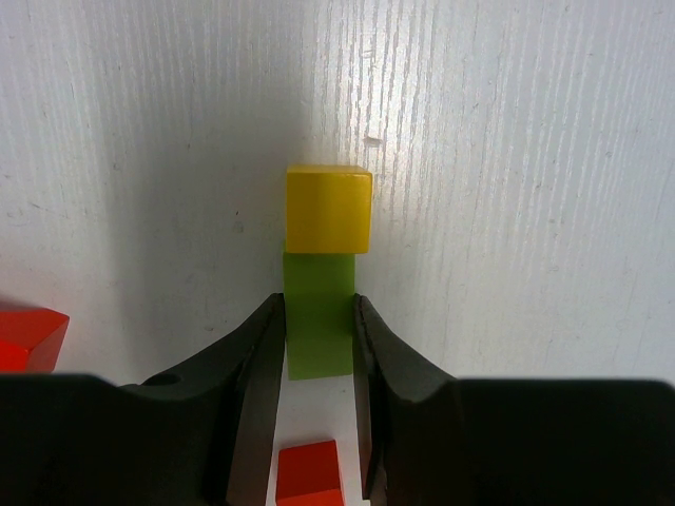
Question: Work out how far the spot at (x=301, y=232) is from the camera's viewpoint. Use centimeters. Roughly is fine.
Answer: ~12 cm

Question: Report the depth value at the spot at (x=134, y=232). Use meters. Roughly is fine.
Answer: ~0.14 m

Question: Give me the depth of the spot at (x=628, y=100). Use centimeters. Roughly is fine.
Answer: ~14 cm

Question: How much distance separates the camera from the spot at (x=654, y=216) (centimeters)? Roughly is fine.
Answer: ~16 cm

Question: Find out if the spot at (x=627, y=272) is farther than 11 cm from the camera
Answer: yes

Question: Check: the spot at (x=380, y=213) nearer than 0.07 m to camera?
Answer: no

